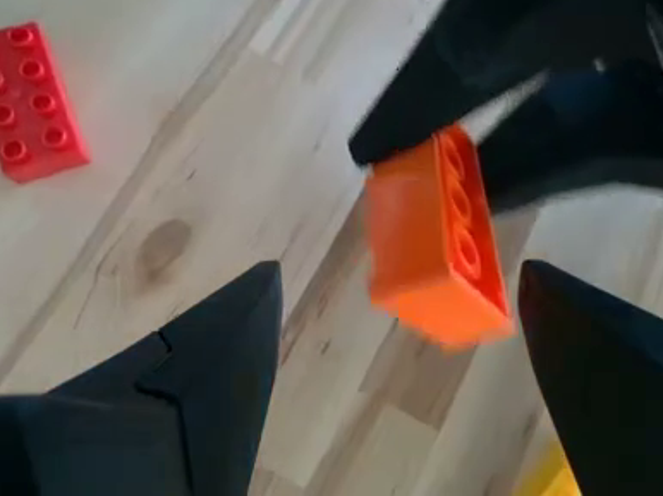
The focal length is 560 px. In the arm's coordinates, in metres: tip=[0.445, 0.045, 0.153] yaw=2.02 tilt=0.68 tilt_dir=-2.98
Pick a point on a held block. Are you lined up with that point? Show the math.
Held block: at (438, 237)
Where the gripper would land if lowered vertically: (302, 323)
Error right in the picture ≈ 0.017 m
Error up in the picture ≈ 0.014 m
Picture right, in the arm's axes = (cos(yaw), sin(yaw)) = (cos(2.02), sin(2.02)) = (-0.434, 0.901)
Picture up, in the arm's axes = (-sin(yaw), cos(yaw)) = (-0.901, -0.434)
Move = error right · picture right + error up · picture up = 0.017 · (-0.434, 0.901) + 0.014 · (-0.901, -0.434) = (-0.020, 0.009) m
Target = tip + move = (0.445, 0.045) + (-0.020, 0.009) = (0.425, 0.054) m
Length of the move = √((-0.020)² + 0.009²) = 0.022 m
Lined up (within 0.02 m)? 0.022 ≥ 0.02, so no
